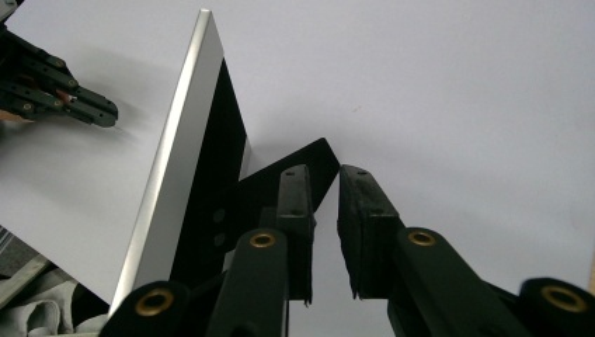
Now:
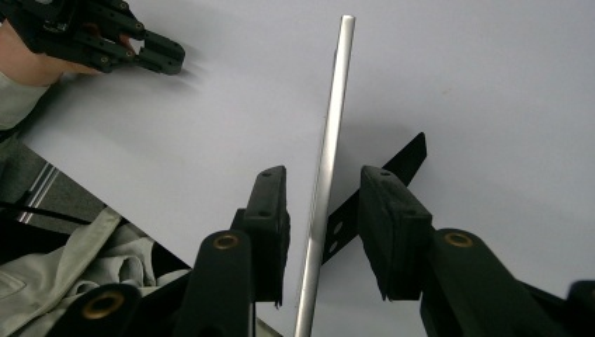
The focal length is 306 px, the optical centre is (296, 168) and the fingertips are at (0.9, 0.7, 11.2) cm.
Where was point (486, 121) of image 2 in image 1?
[392, 132]
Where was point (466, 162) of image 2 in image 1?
[377, 169]
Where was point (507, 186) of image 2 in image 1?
[415, 188]
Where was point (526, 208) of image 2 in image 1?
[435, 208]
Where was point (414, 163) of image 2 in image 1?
[327, 172]
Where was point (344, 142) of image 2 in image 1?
[262, 158]
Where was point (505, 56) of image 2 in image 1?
[405, 77]
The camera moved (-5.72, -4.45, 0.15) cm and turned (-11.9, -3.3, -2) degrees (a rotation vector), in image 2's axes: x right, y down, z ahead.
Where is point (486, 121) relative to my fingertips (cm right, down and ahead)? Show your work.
In image 1: (392, 132)
Lens distortion: small
Corrected for the turn = (392, 132) rotated by (11.9, 3.3, 2) degrees = (419, 67)
Shift in x = 419 - 486 = -67 px
Pixels from centre = 419 - 296 = 123 px
Depth = (focal length * move right - pixels from centre * move ahead) / shift = (306 * (-5.72) - 123 * 0.15) / (-67) = (-1750.32 - 18.45) / (-67) = -1768.77 / (-67) = 26.4 cm
Right of the camera = (x - centre x) * depth / focal length = (486 - 296) * 26.4 / 306 = 16.4 cm
Down from the camera = (y - centre y) * depth / focal length = (121 - 168) * 26.4 / 306 = -4.1 cm
From the fingertips = (right, down, depth) - fingertips = (16.4, -4.1, 26.4) - (0.9, 0.7, 11.2) = (15.5, -4.8, 15.2) cm
Between the fingers? no
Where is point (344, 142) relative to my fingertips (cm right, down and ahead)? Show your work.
In image 1: (262, 158)
Lens distortion: small
Corrected for the turn = (262, 158) rotated by (11.9, 3.3, 2) degrees = (281, 92)
Shift in x = 281 - 344 = -63 px
Pixels from centre = 281 - 296 = -15 px
Depth = (focal length * move right - pixels from centre * move ahead) / shift = (306 * (-5.72) - (-15) * 0.15) / (-63) = (-1750.32 - (-2.25)) / (-63) = -1748.07 / (-63) = 27.7 cm
Right of the camera = (x - centre x) * depth / focal length = (344 - 296) * 27.7 / 306 = 4.3 cm
Down from the camera = (y - centre y) * depth / focal length = (142 - 168) * 27.7 / 306 = -2.4 cm
From the fingertips = (right, down, depth) - fingertips = (4.3, -2.4, 27.7) - (0.9, 0.7, 11.2) = (3.4, -3.1, 16.5) cm
Between the fingers? no
